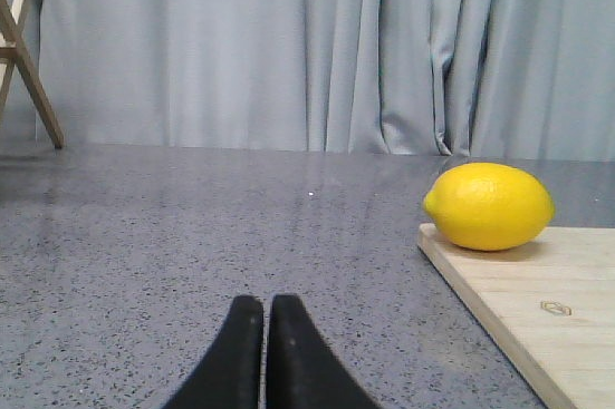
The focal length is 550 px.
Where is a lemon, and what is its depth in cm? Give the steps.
Position in the image: (488, 206)
Endpoints: (488, 163), (488, 250)
Size in the image = 250 − 163 = 87 px
Actual size ≈ 6.3 cm
Distance = focal length × actual size / size in the image = 550 × 6.3 / 87 = 39.8 cm
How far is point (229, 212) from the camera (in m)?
0.52
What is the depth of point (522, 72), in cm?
78.2
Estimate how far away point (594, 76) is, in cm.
79.1
